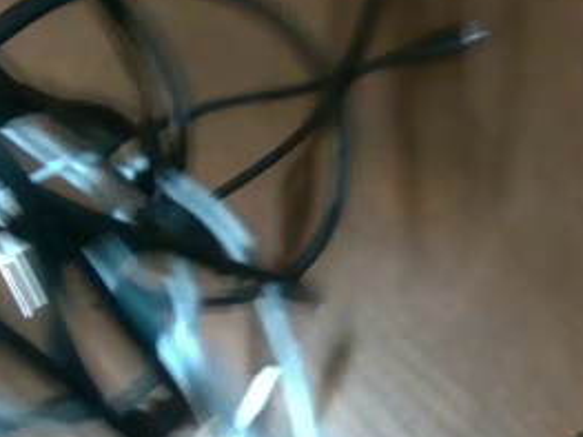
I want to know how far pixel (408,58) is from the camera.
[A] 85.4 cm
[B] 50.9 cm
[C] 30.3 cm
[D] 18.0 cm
C
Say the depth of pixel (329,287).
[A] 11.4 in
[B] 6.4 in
A
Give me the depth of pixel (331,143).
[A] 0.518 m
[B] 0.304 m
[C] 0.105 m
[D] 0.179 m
B
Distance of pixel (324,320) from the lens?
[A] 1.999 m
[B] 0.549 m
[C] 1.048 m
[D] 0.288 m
D
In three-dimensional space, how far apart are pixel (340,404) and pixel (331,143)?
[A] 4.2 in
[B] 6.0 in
A
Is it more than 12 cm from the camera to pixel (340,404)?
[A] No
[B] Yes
B
